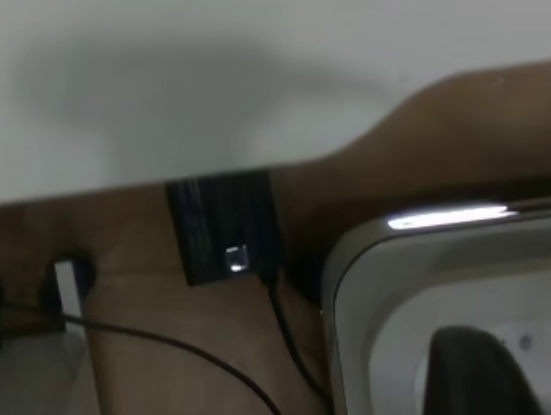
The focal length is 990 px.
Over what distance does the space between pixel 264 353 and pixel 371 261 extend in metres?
0.368

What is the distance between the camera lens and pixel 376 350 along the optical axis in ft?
2.486

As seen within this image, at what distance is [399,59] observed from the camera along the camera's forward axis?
14.63 inches

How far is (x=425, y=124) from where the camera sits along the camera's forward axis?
1.270m

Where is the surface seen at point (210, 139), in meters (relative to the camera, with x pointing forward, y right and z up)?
(0.370, -0.024, 0.026)

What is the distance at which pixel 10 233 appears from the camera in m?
1.219

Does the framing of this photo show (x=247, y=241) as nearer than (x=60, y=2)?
No

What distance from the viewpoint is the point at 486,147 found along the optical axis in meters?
1.281

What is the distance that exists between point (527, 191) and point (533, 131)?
77 mm

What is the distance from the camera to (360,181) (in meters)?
1.276

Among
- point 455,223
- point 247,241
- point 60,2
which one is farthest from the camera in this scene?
point 247,241

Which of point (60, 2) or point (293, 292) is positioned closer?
point (60, 2)

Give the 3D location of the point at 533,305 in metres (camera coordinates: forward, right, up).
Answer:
(0.728, 0.182, -0.069)

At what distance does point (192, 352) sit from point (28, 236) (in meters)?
0.254

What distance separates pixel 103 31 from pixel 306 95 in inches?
3.10

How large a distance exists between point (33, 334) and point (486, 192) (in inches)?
23.62

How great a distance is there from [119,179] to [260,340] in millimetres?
923

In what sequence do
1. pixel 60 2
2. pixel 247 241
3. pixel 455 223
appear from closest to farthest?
1. pixel 60 2
2. pixel 455 223
3. pixel 247 241

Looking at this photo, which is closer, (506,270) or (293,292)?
(506,270)

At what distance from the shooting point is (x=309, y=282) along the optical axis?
1234mm

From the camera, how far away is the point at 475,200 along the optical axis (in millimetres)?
1292

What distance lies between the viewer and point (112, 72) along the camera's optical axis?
36.3 centimetres

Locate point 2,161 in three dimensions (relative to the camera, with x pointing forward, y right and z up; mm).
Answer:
(364, -102, 17)
